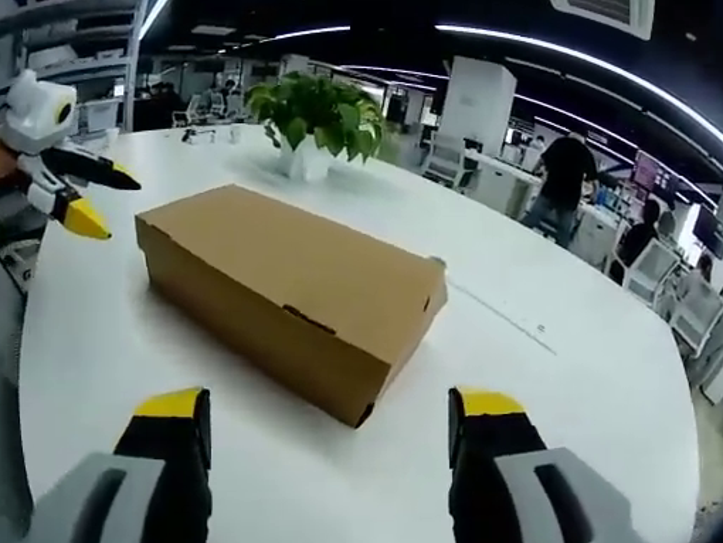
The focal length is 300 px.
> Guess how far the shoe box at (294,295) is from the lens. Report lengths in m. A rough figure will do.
About 0.21 meters
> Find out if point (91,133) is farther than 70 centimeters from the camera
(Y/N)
Y
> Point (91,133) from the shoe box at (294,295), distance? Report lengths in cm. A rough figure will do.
About 241 centimeters
